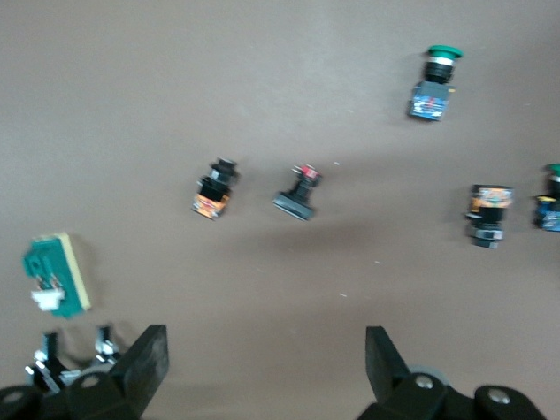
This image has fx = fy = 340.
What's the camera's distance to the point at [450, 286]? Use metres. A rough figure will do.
About 0.46 metres
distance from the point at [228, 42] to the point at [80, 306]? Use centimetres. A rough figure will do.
About 43 centimetres
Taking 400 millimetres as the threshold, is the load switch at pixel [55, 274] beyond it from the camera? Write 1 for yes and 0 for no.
1
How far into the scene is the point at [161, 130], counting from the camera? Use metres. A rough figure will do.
About 0.45 metres
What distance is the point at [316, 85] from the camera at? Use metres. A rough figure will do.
About 0.42 metres
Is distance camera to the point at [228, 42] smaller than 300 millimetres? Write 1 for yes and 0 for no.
0
